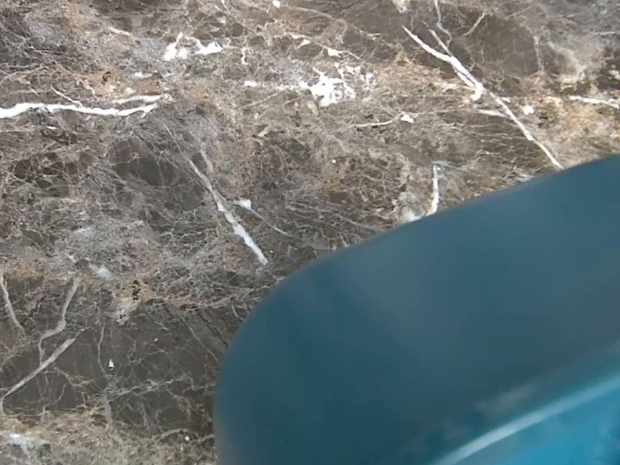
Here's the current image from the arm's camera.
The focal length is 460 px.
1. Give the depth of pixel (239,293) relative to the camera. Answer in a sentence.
Measured from the camera, pixel (239,293) is 27.2 centimetres away.
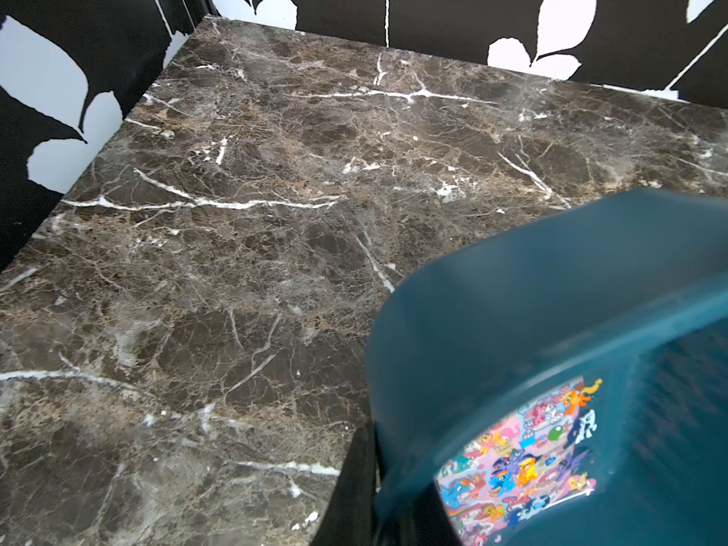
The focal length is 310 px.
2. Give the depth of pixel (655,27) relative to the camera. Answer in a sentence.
Measured from the camera, pixel (655,27) is 37.6 centimetres away.
